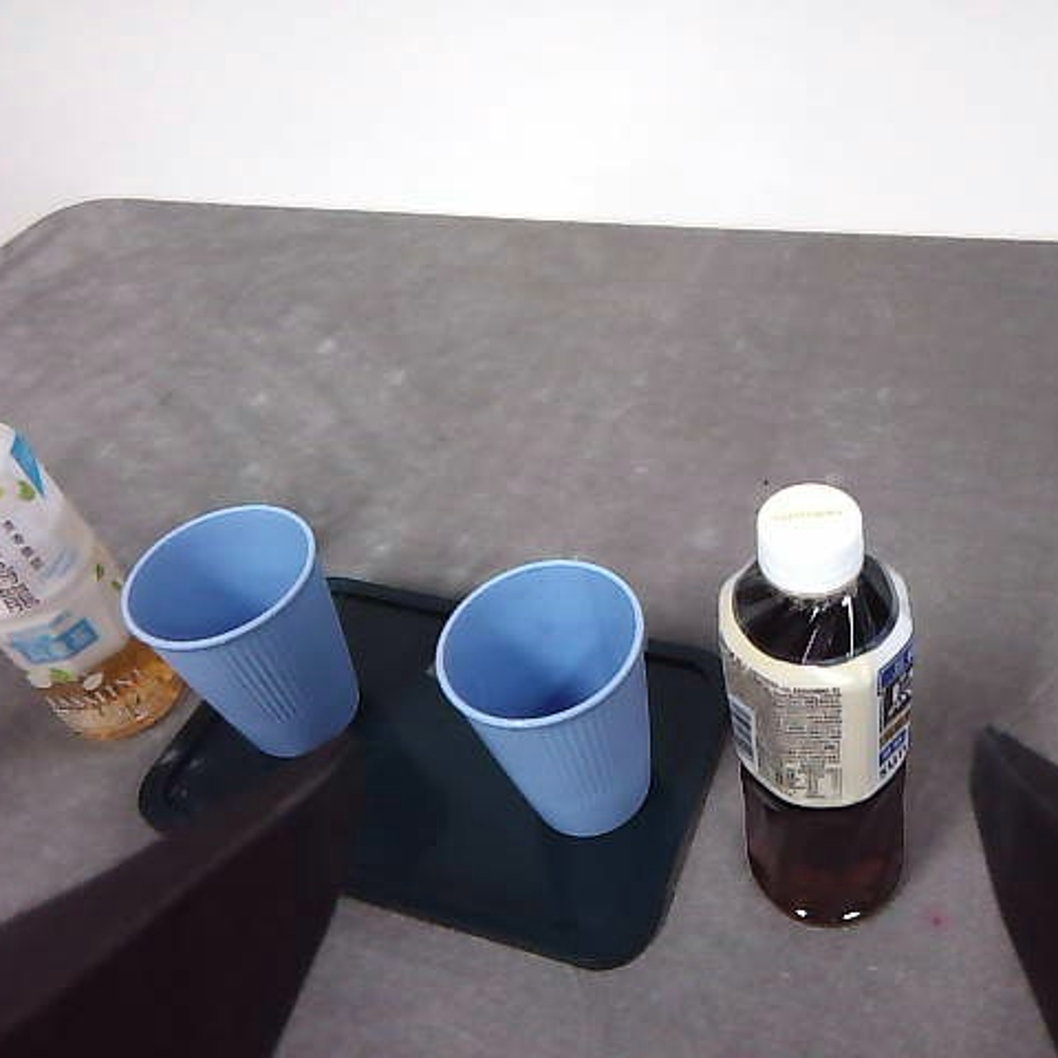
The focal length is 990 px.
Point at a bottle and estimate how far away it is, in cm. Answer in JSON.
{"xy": [816, 618], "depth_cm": 29.2}
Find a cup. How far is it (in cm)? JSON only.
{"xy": [230, 600], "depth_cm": 47.9}
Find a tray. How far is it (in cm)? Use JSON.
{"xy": [450, 849], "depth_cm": 44.7}
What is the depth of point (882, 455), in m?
0.595
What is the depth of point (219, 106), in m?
0.856
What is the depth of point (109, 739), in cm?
51.2
